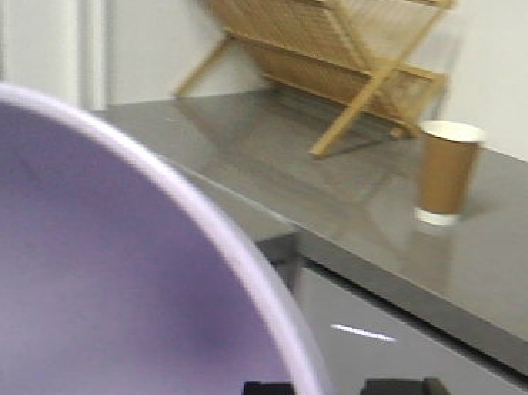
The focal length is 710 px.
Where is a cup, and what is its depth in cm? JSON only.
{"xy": [450, 141], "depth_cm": 95.1}
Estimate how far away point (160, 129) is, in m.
1.274
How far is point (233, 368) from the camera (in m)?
0.148
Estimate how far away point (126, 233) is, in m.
0.142
